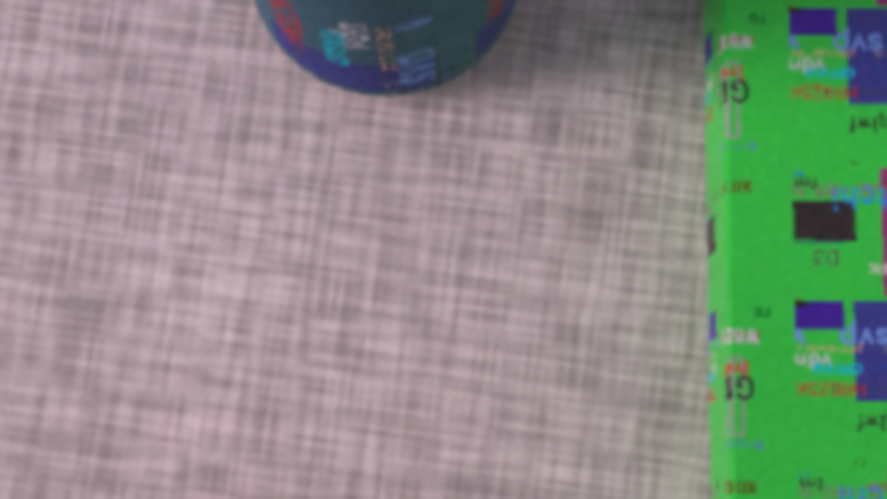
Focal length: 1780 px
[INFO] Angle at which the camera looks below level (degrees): 81 degrees
